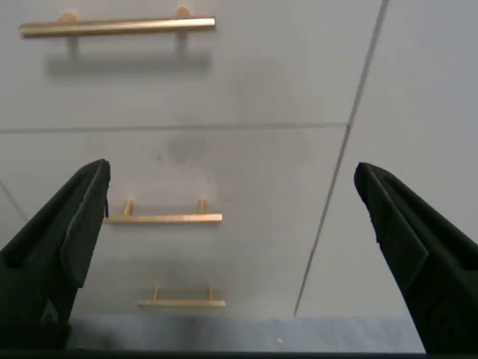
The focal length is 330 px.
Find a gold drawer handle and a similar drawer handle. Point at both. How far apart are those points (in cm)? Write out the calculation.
Gold drawer handle: pixel (199, 217), depth ≈ 42.0 cm
Similar drawer handle: pixel (67, 28), depth ≈ 25.0 cm
Offset across the image ≈ 19.3 cm
Depth offset = 42.0 − 25.0 = 17.0 cm
Total distance = √(offset across the image² + depth offset²) = √(19.3² + 17.0²) = 25.7 cm
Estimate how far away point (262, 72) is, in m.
0.312
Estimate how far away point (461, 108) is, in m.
0.348
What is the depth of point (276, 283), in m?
0.621
